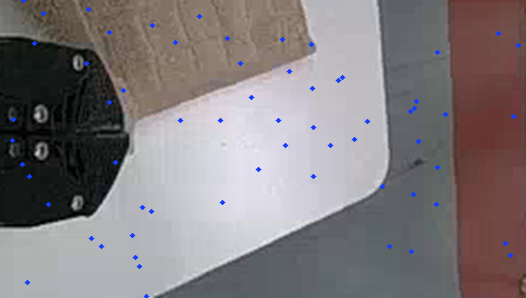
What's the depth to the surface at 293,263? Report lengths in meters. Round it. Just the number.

1.63

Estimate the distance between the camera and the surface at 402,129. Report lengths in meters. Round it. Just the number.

1.93

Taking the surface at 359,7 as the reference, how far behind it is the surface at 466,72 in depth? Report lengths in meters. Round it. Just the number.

1.74

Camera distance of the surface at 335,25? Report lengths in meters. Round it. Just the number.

0.46

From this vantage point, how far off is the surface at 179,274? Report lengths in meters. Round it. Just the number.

0.38

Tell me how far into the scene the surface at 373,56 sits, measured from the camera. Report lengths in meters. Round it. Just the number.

0.49

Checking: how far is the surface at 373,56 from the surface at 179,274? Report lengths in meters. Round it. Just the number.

0.29

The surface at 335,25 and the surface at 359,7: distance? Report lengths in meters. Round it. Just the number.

0.04

